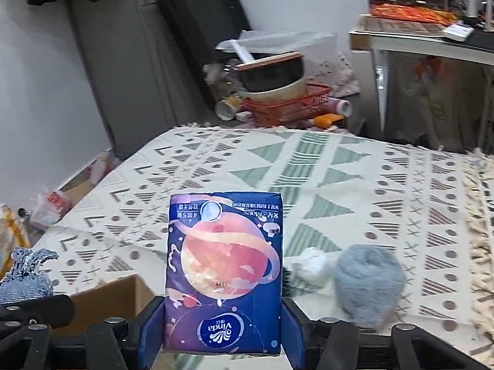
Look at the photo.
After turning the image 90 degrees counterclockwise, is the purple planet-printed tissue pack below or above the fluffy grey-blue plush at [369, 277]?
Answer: below
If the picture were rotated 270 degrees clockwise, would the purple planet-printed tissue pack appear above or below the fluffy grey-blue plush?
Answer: below
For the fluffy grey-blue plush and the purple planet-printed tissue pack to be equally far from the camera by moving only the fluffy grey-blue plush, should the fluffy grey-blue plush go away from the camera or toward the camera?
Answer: toward the camera
